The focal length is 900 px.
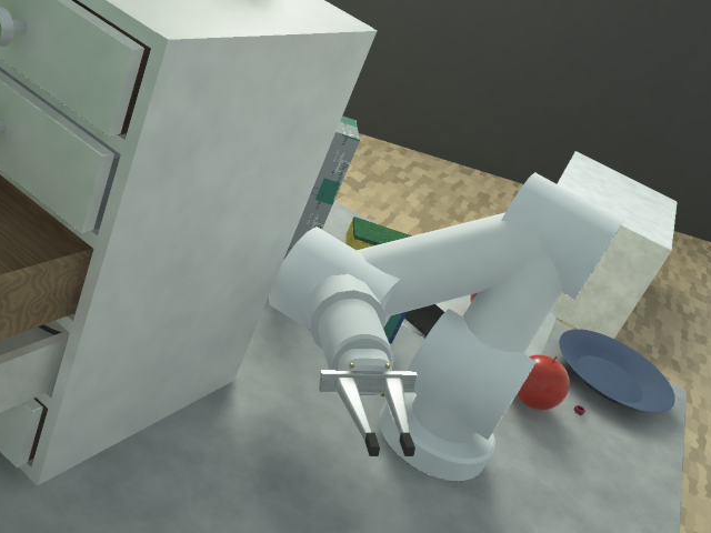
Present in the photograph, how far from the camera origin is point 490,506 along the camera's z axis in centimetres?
100.5

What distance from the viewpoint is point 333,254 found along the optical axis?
96.0cm

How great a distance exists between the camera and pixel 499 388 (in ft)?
3.152

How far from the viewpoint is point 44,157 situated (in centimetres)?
66.6

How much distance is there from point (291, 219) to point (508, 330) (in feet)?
0.887

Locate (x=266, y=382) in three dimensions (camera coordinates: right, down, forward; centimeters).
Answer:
(-10.3, 13.3, 103.6)

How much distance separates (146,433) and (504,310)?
0.400 metres

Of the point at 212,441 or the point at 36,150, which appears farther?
the point at 212,441

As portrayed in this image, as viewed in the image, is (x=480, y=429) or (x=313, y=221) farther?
(x=313, y=221)

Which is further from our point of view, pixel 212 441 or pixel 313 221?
pixel 313 221

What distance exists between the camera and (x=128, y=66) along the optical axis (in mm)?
604

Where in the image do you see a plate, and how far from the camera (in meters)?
(617, 371), 1.386 meters

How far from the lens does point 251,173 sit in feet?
2.574

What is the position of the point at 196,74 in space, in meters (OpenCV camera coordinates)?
(-0.113, -0.136, 0.640)

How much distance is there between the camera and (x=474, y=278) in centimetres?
98.6

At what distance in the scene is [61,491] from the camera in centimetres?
79.2

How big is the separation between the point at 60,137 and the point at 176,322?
0.762 ft

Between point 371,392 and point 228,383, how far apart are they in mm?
226
